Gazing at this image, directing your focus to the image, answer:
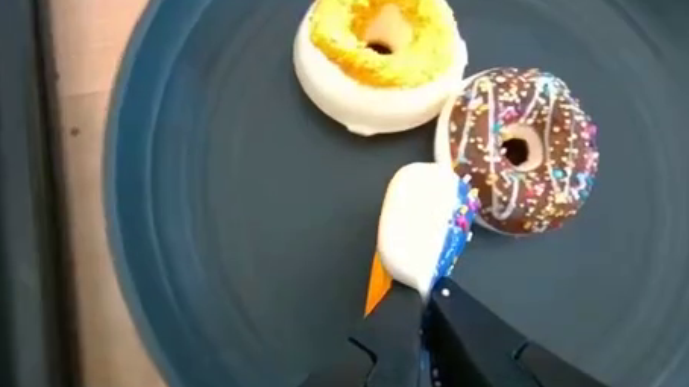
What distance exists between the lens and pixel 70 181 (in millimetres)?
140

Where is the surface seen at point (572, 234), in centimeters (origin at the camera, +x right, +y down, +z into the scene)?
(7.2, 1.3, 15.1)

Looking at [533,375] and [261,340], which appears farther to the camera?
[261,340]

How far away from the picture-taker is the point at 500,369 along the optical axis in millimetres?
62

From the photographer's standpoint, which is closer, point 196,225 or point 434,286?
point 434,286

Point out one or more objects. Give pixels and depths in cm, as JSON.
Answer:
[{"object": "chocolate donut", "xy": [524, 149], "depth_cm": 13.9}, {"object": "dark plate", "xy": [235, 240], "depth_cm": 13.1}, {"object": "white-sided donut", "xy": [421, 225], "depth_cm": 10.2}, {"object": "orange donut", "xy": [380, 41], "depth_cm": 14.4}]

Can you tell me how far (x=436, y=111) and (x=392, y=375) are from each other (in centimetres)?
9.3

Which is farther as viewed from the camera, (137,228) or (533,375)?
(137,228)

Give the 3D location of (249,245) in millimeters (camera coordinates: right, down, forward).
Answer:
(-25, 14, 131)

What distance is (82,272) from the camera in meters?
0.133

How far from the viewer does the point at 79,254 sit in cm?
13.4

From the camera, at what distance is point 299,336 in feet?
0.416

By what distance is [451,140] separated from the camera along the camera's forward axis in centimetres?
13.5

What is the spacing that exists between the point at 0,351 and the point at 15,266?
2.0 centimetres

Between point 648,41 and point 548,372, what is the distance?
147mm

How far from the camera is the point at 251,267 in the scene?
0.425ft

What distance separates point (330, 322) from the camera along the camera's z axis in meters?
0.130
